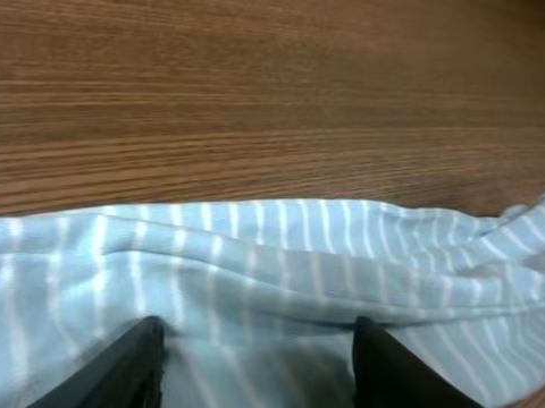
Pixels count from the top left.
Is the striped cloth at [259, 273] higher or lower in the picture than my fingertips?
higher
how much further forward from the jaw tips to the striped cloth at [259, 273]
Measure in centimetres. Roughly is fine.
3
